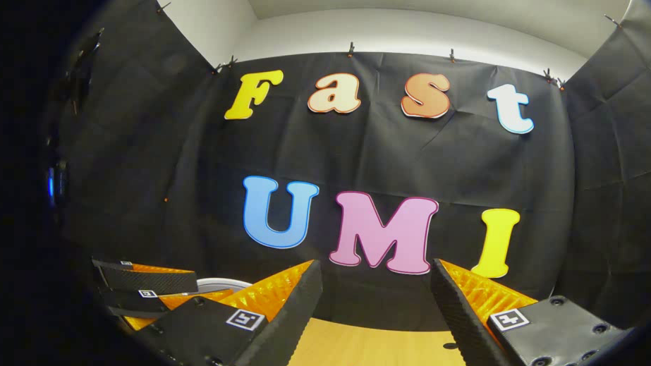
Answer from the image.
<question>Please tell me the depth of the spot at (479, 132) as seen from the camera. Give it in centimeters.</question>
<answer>The spot at (479, 132) is at a depth of 86 centimeters.</answer>
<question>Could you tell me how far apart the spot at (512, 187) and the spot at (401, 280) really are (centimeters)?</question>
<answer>The segment joining the spot at (512, 187) and the spot at (401, 280) has a length of 68 centimeters.</answer>
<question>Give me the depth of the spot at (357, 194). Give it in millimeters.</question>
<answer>In this image, the depth of the spot at (357, 194) is roughly 977 millimeters.</answer>
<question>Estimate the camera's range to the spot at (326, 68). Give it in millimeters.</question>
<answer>The spot at (326, 68) appears at a camera distance of 1290 millimeters.</answer>
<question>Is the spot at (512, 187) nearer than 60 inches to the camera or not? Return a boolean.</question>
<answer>true</answer>
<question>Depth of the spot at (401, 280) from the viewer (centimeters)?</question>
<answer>The distance from the camera to the spot at (401, 280) is 83 centimeters.</answer>
